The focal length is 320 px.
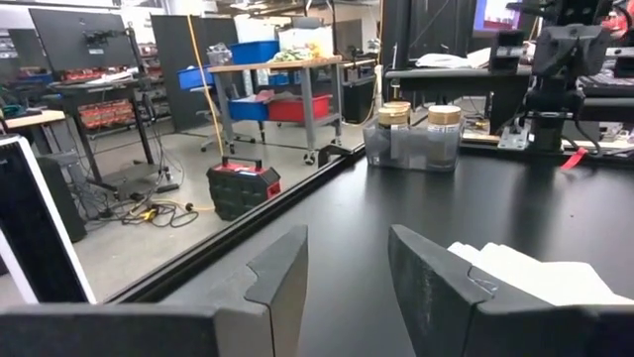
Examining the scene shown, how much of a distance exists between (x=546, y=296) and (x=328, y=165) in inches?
17.96

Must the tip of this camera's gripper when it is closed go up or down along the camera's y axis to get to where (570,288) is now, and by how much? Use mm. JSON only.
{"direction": "down", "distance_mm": 76}

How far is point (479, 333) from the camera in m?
0.055

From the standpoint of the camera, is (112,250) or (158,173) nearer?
(112,250)

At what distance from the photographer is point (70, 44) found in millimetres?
2414

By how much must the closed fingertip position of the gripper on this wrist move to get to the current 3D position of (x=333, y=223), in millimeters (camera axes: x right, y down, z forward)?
(10, 44, 369)

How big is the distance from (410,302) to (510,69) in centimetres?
50.6

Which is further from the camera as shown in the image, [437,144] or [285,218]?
[437,144]

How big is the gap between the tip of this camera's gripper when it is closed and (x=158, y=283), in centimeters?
33.6

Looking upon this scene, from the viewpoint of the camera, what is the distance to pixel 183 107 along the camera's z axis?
180.43 inches

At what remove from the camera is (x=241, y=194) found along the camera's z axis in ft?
6.991

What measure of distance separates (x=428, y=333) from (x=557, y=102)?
677 mm

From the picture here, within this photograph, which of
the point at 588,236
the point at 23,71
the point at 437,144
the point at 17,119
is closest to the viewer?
the point at 588,236

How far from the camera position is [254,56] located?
3.142m

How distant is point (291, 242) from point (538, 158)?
709mm

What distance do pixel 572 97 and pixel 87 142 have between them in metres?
3.377

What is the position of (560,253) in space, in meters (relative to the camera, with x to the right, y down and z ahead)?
(0.276, 0.083, 0.365)

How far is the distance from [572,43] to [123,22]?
3.245 meters

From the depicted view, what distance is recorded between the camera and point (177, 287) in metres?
0.374

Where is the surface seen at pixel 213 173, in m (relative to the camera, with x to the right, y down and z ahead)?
(-0.725, -0.057, 2.187)

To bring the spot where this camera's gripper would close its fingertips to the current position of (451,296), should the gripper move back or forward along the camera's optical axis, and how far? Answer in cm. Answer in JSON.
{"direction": "back", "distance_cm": 4.5}

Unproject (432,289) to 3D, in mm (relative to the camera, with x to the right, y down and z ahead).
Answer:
(26, 24, 73)

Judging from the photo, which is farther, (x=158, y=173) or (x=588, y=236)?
(x=158, y=173)

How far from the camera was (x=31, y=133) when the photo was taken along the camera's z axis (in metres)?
2.230

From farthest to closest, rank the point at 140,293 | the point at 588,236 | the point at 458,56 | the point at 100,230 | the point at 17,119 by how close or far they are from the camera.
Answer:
the point at 100,230 → the point at 17,119 → the point at 458,56 → the point at 588,236 → the point at 140,293

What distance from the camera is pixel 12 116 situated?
2.037 metres

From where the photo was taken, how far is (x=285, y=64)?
9.446 ft
